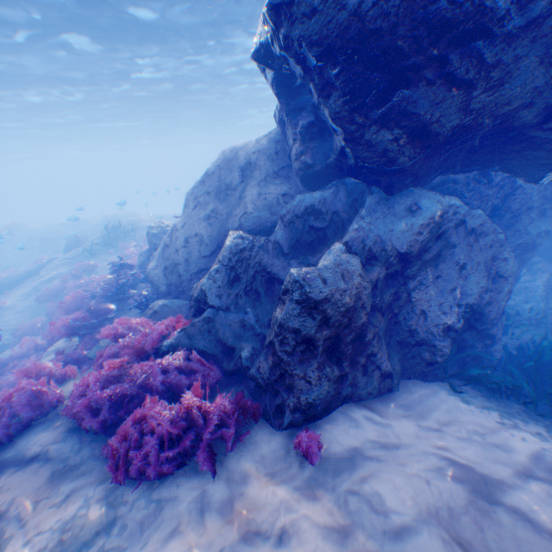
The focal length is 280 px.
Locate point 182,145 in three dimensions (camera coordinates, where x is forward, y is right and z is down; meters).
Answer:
(59.38, -20.13, -28.11)

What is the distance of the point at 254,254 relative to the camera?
19.1 ft

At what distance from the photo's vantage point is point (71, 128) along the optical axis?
32.8m

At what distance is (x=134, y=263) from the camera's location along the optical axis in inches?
550

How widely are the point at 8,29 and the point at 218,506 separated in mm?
20253

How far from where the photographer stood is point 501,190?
6879 mm

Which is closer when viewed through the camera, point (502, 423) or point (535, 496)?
point (535, 496)

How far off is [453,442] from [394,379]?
136cm

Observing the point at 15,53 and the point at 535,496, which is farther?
the point at 15,53

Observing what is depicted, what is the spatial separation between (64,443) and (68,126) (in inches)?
1548

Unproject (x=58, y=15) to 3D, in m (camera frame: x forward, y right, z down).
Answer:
(11.96, -9.44, -11.27)

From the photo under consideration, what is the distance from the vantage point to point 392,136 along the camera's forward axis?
4551 millimetres

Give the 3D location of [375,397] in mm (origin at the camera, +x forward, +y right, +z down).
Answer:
(5012, 1809, 2200)

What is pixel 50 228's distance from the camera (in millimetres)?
27578

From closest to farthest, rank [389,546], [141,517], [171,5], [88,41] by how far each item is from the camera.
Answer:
[389,546] < [141,517] < [171,5] < [88,41]

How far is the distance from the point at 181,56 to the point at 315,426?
2159 cm

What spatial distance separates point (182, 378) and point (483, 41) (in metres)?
6.39

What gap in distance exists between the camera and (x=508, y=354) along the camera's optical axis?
657 centimetres

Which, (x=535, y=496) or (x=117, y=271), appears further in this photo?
(x=117, y=271)

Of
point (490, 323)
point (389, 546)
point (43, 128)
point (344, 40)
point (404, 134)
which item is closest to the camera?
point (389, 546)

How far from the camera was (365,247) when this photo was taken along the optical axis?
5.33 m

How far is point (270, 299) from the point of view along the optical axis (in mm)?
5750

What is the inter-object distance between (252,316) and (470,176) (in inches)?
237
